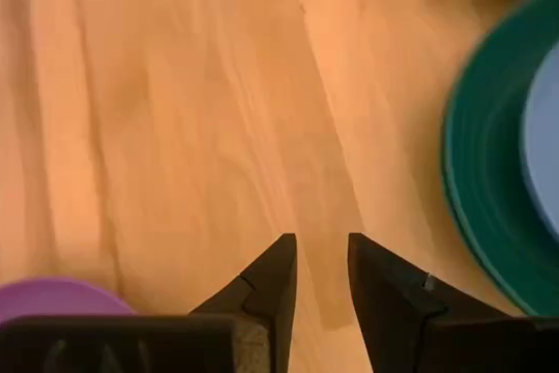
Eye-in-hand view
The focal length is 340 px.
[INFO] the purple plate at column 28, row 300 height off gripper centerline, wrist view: Down 101mm
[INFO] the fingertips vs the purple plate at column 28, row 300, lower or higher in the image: Higher
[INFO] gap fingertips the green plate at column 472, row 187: 160mm
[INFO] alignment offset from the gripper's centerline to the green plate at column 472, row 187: Right 111mm; down 21mm
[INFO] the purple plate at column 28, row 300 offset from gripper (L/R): Left 195mm
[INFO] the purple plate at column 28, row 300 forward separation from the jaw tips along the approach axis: 97mm
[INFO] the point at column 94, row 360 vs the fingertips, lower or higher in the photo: Lower
